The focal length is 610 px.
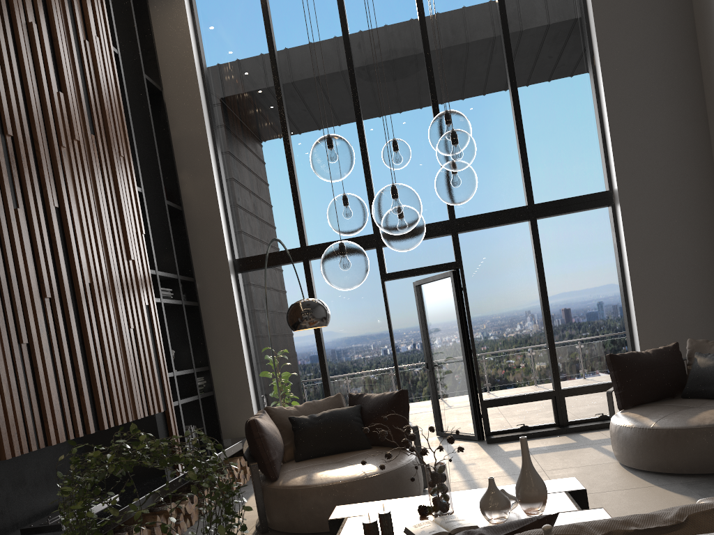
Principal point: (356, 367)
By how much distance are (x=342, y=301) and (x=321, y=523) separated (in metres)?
3.29

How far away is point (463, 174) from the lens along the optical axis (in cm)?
330

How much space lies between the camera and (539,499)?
2977mm

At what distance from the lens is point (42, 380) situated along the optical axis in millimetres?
3833

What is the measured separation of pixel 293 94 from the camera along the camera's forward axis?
7020 millimetres

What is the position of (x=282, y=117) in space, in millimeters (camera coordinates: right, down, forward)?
(-853, -2842, 6948)

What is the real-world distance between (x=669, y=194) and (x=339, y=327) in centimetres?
376

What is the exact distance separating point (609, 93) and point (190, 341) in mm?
5116

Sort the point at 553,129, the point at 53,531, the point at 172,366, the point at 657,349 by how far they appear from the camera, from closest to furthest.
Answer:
the point at 53,531 < the point at 657,349 < the point at 172,366 < the point at 553,129

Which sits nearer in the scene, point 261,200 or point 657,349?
point 657,349

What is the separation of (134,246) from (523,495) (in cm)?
397

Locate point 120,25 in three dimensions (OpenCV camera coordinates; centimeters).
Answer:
(-250, -362, 646)

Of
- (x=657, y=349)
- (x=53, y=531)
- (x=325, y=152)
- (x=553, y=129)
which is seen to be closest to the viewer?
(x=325, y=152)

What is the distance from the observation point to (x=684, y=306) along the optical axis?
635cm

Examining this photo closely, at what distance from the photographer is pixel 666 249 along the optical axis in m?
6.34

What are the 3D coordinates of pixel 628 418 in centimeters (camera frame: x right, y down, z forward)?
(219, 42, 491)

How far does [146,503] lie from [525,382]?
14.0 ft

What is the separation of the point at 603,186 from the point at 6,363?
596 cm

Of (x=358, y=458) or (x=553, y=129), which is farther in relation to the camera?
(x=553, y=129)

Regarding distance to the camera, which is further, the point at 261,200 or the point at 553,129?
the point at 261,200

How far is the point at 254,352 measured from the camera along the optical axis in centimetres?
728

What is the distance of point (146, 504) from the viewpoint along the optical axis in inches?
180

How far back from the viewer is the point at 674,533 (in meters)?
1.49
